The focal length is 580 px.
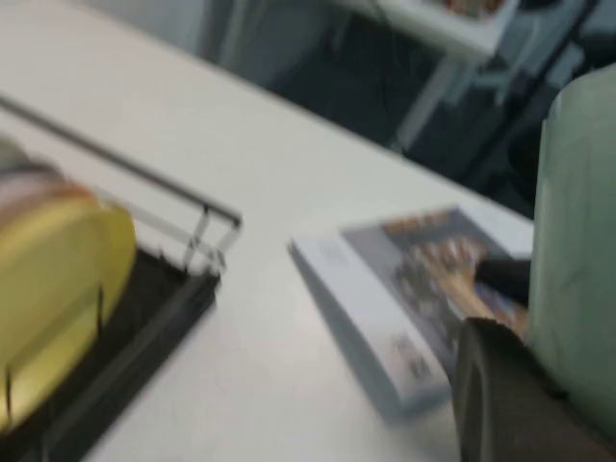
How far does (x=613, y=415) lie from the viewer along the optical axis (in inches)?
3.42

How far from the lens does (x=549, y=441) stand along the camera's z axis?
0.071 m

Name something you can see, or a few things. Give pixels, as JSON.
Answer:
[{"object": "yellow plate", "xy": [53, 278]}]

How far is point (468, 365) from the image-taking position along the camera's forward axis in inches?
3.86

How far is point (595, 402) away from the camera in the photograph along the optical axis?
0.090 m

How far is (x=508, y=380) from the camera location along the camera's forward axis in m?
0.087
